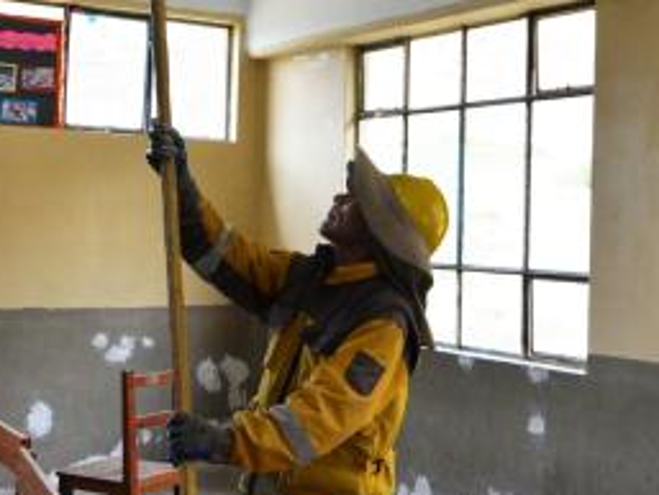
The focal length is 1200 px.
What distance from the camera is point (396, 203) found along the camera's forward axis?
8.63 feet

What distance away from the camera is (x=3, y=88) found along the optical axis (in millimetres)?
6703

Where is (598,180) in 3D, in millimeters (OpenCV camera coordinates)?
(1102, -272, 4812)

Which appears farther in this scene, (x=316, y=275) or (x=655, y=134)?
(x=655, y=134)

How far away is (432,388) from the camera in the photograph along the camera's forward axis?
232 inches

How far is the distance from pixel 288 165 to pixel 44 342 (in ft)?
5.56

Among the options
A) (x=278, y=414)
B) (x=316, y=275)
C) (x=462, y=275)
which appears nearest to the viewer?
(x=278, y=414)

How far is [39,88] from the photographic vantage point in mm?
6796

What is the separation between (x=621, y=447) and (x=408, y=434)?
154cm

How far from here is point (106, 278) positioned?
6998 millimetres

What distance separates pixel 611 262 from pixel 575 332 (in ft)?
1.58

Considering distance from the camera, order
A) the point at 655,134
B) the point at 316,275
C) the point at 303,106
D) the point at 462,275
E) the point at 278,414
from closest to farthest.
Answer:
the point at 278,414, the point at 316,275, the point at 655,134, the point at 462,275, the point at 303,106

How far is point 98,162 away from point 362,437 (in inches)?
186

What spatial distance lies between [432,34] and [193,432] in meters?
4.24

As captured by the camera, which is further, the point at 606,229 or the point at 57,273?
the point at 57,273

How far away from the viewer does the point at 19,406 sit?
679cm

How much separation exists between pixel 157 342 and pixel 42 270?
798 mm

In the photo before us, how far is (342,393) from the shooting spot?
2330 millimetres

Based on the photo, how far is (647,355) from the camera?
4.57m

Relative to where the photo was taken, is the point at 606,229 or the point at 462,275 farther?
the point at 462,275

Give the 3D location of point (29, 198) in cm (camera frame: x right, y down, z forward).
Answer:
(-165, -27, 678)

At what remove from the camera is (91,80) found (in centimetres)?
695

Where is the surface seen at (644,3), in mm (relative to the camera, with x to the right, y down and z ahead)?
(1242, -960, 4586)
